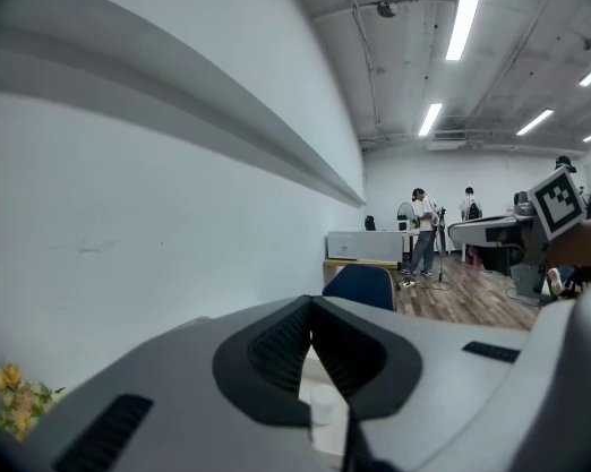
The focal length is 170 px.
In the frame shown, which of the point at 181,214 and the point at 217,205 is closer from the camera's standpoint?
the point at 181,214

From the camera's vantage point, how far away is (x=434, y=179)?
11.753 ft

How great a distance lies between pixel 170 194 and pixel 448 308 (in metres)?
2.569

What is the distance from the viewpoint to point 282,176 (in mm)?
868

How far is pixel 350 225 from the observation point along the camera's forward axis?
267.0 centimetres

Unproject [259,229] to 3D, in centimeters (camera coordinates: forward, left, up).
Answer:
(72.4, 15.2, 2.8)

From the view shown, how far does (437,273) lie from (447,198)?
2368 millimetres

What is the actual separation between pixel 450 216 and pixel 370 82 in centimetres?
393.2

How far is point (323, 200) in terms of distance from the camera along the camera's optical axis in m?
1.483

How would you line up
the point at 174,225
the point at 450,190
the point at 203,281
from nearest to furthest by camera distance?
the point at 174,225
the point at 203,281
the point at 450,190

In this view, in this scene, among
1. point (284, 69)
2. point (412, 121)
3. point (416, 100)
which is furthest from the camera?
point (412, 121)

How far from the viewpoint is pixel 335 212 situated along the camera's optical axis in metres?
1.861

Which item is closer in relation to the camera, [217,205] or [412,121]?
[217,205]

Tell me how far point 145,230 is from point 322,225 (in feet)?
4.135

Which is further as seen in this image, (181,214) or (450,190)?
(450,190)

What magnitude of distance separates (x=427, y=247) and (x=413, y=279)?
2.082ft

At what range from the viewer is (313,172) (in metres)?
1.260

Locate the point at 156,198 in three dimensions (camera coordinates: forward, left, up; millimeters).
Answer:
(353, 343, 83)

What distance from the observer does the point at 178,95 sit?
33.6cm

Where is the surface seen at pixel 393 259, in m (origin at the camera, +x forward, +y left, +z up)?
(1.232, -0.765, -0.202)

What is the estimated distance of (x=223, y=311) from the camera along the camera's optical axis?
55.6cm

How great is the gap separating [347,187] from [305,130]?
134.3 cm

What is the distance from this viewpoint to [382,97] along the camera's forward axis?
2.238 m
